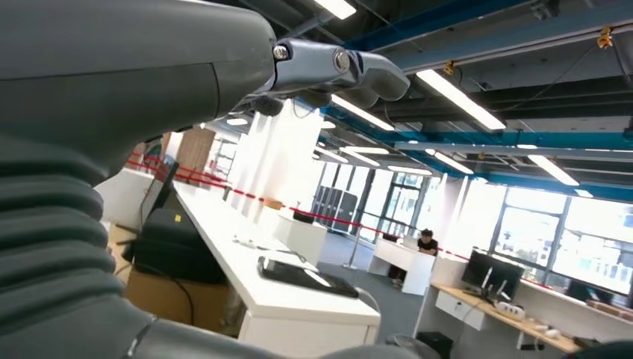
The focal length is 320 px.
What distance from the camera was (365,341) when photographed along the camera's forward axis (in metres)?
0.448
